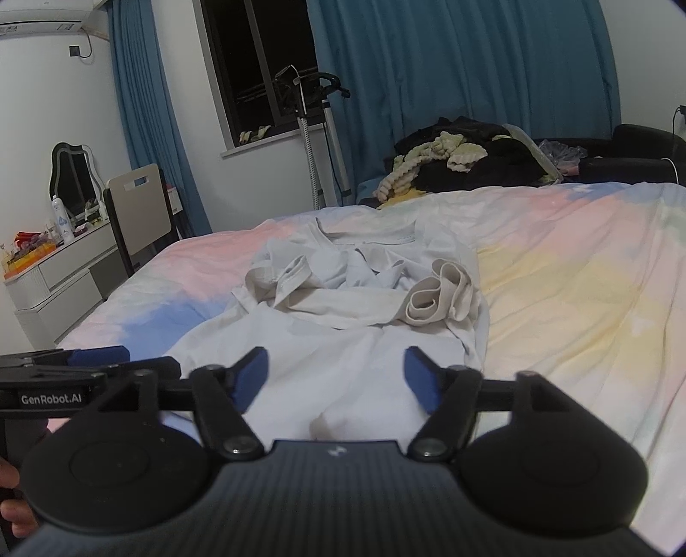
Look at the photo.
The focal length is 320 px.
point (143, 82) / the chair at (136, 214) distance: 1099 millimetres
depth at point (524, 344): 256 millimetres
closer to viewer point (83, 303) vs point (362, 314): point (362, 314)
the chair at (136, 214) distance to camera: 1151 millimetres
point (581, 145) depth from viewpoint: 1200 millimetres
